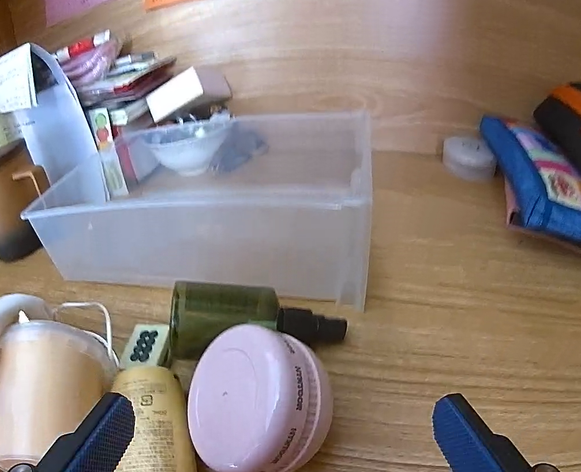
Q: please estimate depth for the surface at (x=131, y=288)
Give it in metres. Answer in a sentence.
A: The surface at (x=131, y=288) is at a depth of 0.250 metres.
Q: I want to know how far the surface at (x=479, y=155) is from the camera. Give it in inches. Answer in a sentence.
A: The estimated depth of the surface at (x=479, y=155) from the camera is 13.5 inches.
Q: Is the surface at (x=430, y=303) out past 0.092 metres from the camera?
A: yes
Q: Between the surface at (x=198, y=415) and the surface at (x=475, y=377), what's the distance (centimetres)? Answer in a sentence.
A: A straight line from the surface at (x=198, y=415) to the surface at (x=475, y=377) would be 14.5 centimetres long.
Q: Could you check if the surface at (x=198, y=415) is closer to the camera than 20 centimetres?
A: yes
